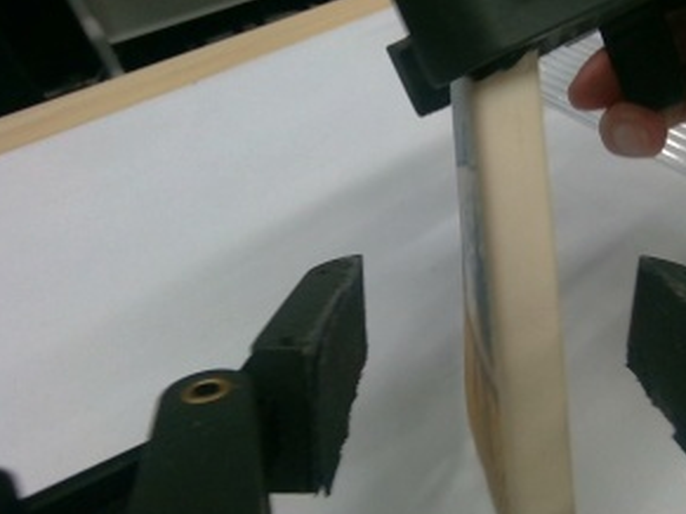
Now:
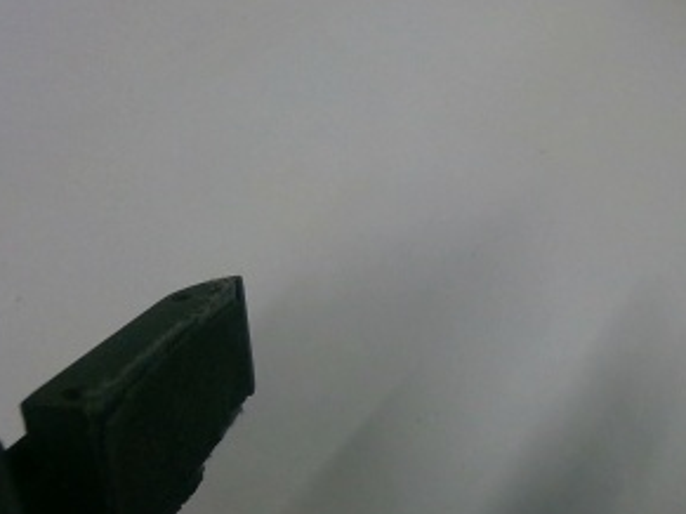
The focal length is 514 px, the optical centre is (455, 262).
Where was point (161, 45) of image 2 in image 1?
[147, 317]
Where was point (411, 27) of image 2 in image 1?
[384, 308]
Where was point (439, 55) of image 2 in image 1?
[403, 350]
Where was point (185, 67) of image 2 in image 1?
[159, 347]
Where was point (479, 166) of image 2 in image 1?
out of view
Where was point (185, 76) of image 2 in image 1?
[156, 359]
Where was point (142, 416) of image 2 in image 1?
on the gripper
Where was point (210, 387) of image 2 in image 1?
on the gripper
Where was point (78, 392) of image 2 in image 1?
on the gripper
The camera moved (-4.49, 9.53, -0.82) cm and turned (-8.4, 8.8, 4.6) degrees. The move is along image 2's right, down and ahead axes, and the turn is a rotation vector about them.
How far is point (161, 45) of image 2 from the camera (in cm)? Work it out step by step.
Same point in image 1: (147, 317)
Lens distortion: small
With the camera's turn undone = (147, 317) rotated by (8.4, -8.8, -4.6) degrees = (35, 274)
Shift in y = 274 - 45 = 229 px
Pixels from centre = 274 - 262 = 12 px
Depth = (focal length · move down - pixels from centre · move ahead) / shift = (514 · 9.53 - 12 · (-0.82)) / 229 = (4898.42 - (-9.84)) / 229 = 4908.26 / 229 = 21.4 cm
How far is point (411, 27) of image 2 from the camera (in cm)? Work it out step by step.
Same point in image 1: (384, 308)
Lens distortion: small
With the camera's turn undone = (384, 308) rotated by (8.4, -8.8, -4.6) degrees = (302, 242)
Shift in y = 242 - 27 = 215 px
Pixels from centre = 242 - 262 = -20 px
Depth = (focal length · move down - pixels from centre · move ahead) / shift = (514 · 9.53 - (-20) · (-0.82)) / 215 = (4898.42 - 16.4) / 215 = 4882.02 / 215 = 22.7 cm
